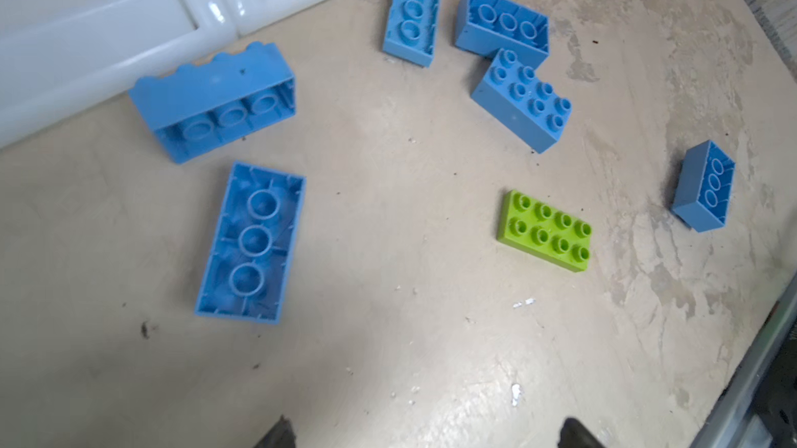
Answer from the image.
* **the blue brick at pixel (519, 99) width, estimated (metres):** 0.036
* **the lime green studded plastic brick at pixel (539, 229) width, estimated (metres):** 0.031
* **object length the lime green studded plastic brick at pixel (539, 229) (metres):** 0.062
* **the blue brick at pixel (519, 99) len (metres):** 0.061
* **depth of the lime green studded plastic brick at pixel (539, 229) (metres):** 0.213
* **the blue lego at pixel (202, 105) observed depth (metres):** 0.146
